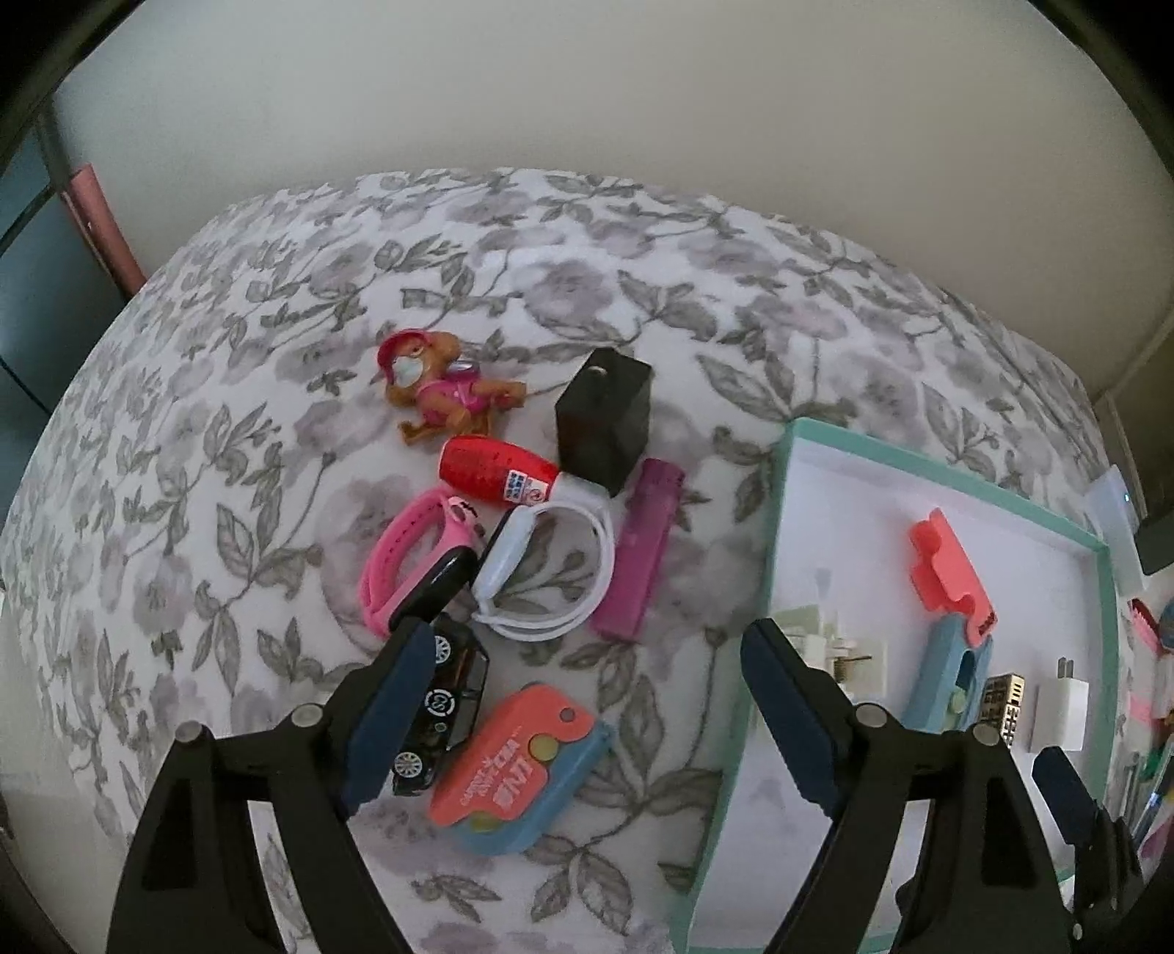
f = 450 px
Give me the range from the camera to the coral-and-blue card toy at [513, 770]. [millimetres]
Around 136 millimetres.

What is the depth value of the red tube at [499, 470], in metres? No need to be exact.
Roughly 0.19 metres from the viewpoint.

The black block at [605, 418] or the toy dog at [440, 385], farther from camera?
It would be the toy dog.

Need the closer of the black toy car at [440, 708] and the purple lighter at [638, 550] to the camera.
the black toy car

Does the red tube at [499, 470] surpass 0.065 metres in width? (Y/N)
N.

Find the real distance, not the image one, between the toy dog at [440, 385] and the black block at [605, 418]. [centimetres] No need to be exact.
Somewhere around 9 centimetres.

